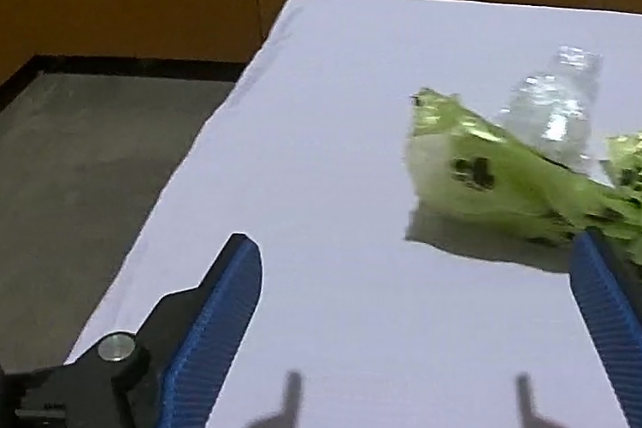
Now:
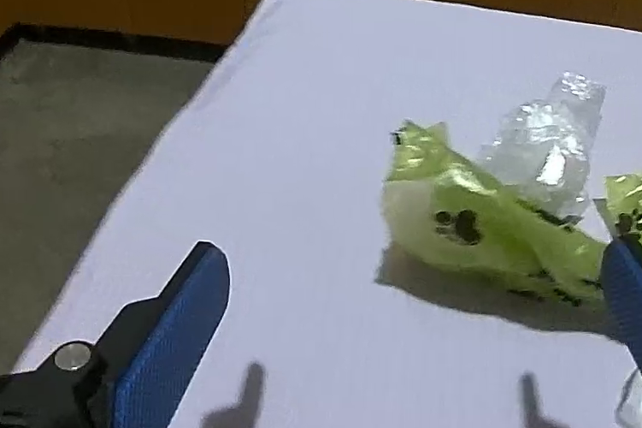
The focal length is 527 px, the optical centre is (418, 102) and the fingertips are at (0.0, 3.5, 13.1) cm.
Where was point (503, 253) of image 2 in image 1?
[517, 197]
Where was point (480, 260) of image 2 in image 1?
[497, 205]
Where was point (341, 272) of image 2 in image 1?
[371, 238]
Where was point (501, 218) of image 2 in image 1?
[513, 163]
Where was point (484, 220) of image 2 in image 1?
[497, 165]
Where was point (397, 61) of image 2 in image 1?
[409, 50]
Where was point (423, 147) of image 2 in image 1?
[440, 106]
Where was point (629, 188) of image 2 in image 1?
[629, 147]
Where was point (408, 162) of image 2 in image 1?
[427, 119]
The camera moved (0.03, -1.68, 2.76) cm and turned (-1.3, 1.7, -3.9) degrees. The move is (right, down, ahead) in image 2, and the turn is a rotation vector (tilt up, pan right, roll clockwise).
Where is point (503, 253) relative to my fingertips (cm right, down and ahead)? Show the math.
In image 1: (517, 197)
Lens distortion: small
With the camera's turn undone = (517, 197) rotated by (1.3, -1.7, 3.9) degrees = (494, 190)
Disparity in y = 190 - 253 = -63 px
Pixels from centre = 190 - 102 = 88 px
Depth = (focal length × move down - pixels from centre × move ahead) / disparity = (527 × (-1.68) - 88 × 2.76) / (-63) = (-885.36 - 242.88) / (-63) = -1128.24 / (-63) = 17.9 cm
Right of the camera ≈ 3.0 cm
Down from the camera ≈ 5.3 cm
From the fingertips = (right, down, depth) - fingertips = (3.0, 5.3, 17.9) - (0.0, 3.5, 13.1) = (3.0, 1.8, 4.8) cm
Is that point where the fingertips would close? no
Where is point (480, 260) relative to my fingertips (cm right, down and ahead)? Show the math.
In image 1: (497, 205)
Lens distortion: small
With the camera's turn undone = (497, 205) rotated by (1.3, -1.7, 3.9) degrees = (474, 197)
Disparity in y = 197 - 260 = -63 px
Pixels from centre = 197 - 102 = 95 px
Depth = (focal length × move down - pixels from centre × move ahead) / disparity = (527 × (-1.68) - 95 × 2.76) / (-63) = (-885.36 - 262.2) / (-63) = -1147.56 / (-63) = 18.2 cm
Right of the camera ≈ 2.3 cm
Down from the camera ≈ 5.7 cm
From the fingertips = (right, down, depth) - fingertips = (2.3, 5.7, 18.2) - (0.0, 3.5, 13.1) = (2.3, 2.2, 5.1) cm
Is that point where the fingertips would close? no
